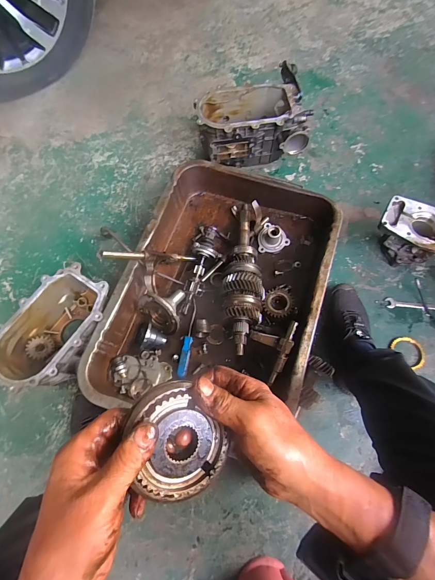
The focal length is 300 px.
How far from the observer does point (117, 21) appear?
1.206 m

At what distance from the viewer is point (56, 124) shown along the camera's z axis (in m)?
0.964

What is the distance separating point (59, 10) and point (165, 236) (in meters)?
0.770

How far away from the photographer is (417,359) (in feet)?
2.201

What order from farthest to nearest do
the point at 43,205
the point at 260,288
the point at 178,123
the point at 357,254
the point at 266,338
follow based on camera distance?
the point at 178,123 > the point at 43,205 > the point at 357,254 > the point at 260,288 > the point at 266,338

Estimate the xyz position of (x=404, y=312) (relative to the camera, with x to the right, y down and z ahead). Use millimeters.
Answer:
(459, 55, 718)

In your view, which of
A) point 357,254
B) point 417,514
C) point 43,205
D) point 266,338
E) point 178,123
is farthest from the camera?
point 178,123

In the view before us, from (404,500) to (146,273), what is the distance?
59.4cm

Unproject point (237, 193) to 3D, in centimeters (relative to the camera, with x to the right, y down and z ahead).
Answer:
(5.4, -25.8, 79.5)

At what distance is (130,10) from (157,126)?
674 mm

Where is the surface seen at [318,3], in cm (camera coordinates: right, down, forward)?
(37.9, -107.7, 113.4)

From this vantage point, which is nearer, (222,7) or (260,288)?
(260,288)

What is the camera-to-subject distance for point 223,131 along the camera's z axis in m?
0.759

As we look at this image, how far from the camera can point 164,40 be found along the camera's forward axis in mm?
1135

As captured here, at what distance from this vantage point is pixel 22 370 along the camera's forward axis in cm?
65.7

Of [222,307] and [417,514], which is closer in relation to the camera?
[417,514]

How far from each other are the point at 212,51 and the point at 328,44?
41.0 cm

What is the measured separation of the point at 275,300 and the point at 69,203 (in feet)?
2.116

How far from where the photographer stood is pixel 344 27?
1078mm

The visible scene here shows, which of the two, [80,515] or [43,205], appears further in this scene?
[43,205]

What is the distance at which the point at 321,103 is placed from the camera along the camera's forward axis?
3.195 feet

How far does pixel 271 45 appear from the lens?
106.0 cm

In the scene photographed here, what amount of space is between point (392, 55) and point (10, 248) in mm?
1351
